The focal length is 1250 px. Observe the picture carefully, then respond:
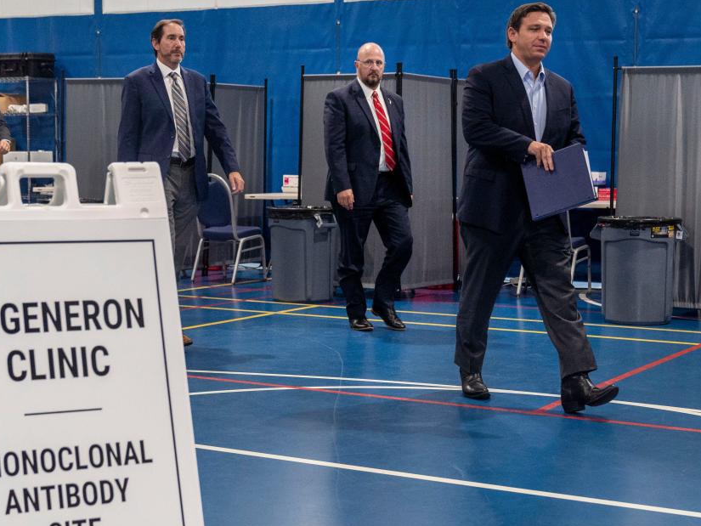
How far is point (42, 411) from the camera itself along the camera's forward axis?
311 centimetres

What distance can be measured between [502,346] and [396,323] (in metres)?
0.92

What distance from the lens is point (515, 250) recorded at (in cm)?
589

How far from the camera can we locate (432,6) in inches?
513

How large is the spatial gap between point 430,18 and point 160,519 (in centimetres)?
1045

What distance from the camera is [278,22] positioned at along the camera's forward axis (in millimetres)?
13962

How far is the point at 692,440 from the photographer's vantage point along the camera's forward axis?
17.7 feet

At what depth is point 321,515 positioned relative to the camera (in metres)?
4.19

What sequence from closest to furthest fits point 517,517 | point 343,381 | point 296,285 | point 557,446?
1. point 517,517
2. point 557,446
3. point 343,381
4. point 296,285

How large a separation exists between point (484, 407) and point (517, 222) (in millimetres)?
938

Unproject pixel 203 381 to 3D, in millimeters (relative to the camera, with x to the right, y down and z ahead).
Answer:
(-793, 642, 6694)

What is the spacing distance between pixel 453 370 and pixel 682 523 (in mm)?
3032

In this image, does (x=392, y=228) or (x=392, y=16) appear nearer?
(x=392, y=228)

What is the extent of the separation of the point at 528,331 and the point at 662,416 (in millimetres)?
3025

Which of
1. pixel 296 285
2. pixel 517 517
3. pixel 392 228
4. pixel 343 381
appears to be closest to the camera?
pixel 517 517

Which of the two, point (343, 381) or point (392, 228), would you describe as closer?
point (343, 381)

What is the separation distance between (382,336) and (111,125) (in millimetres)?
5606

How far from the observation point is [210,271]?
1324cm

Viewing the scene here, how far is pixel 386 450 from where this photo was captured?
5135mm

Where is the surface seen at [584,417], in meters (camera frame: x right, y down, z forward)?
(1.10, 0.73, 5.86)

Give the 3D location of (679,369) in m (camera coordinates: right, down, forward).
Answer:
(1.91, 0.62, 7.29)

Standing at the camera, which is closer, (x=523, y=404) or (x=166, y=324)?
(x=166, y=324)

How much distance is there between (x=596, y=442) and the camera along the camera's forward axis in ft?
17.5
